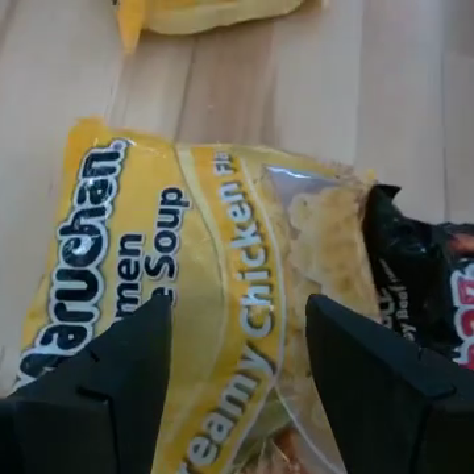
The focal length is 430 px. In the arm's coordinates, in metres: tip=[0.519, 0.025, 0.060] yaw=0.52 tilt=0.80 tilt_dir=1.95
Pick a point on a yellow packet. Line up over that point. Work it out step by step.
Yellow packet: at (208, 285)
Spot straight below the gripper: (238, 316)
Error right in the image ≈ -0.009 m
Error up in the image ≈ 0.006 m
Image right, in the arm's axes = (cos(yaw), sin(yaw)) = (cos(0.52), sin(0.52)) = (0.868, 0.497)
Image up, in the arm's axes = (-sin(yaw), cos(yaw)) = (-0.497, 0.868)
Move = error right × image right + error up × image up = -0.009 × (0.868, 0.497) + 0.006 × (-0.497, 0.868) = (-0.011, 0.001) m
Goal = tip + move = (0.519, 0.025) + (-0.011, 0.001) = (0.508, 0.026) m
Distance to move = √((-0.011)² + 0.001²) = 0.011 m
Lined up already (within 0.02 m)? 0.011 < 0.02, so yes
